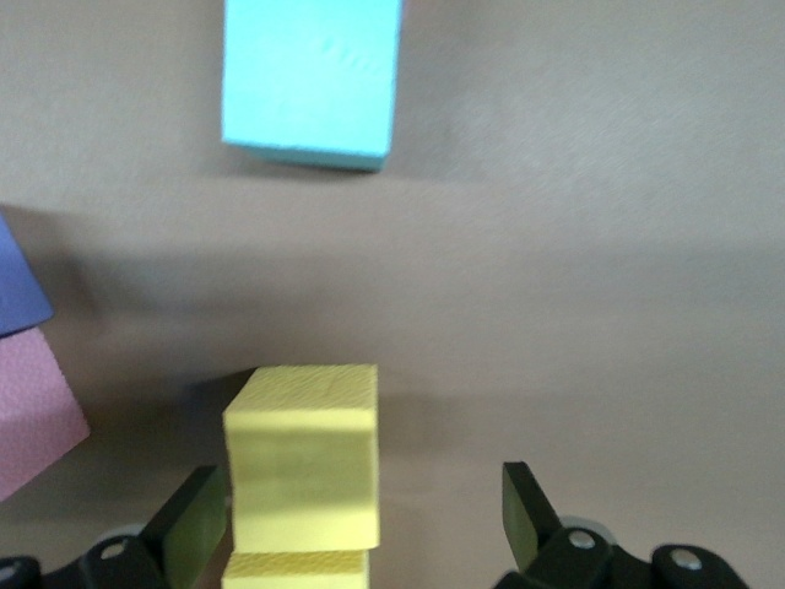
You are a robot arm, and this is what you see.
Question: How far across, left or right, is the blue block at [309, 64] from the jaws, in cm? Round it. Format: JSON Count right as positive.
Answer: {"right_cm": -2}

